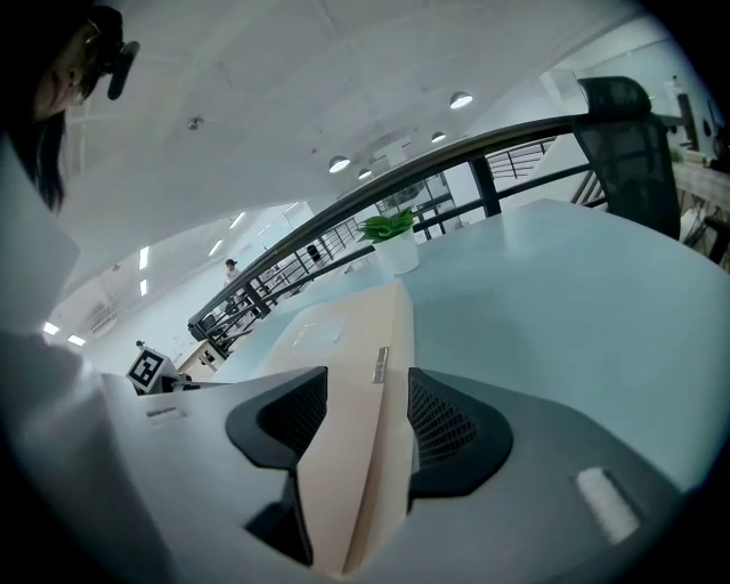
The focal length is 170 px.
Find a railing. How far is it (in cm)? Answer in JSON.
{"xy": [249, 292], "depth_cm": 100.6}
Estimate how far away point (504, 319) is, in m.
0.17
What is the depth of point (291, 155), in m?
3.19
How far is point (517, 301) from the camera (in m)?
0.18
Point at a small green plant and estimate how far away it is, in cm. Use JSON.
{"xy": [379, 229], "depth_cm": 36.8}
